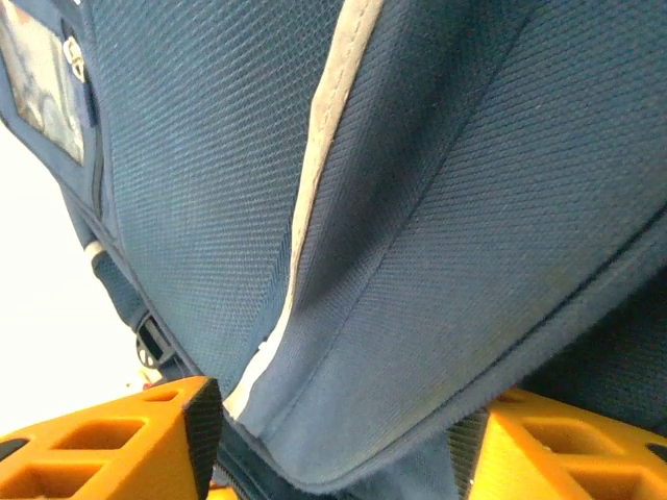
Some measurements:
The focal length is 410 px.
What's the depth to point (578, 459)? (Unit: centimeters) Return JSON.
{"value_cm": 5.9}

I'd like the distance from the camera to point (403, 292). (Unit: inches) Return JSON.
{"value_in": 3.4}

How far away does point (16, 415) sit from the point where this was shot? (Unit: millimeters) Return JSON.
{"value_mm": 618}

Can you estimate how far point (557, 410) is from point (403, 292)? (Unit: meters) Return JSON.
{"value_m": 0.035}

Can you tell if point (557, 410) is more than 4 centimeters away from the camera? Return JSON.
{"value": true}

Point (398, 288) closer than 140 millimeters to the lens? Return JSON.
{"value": true}

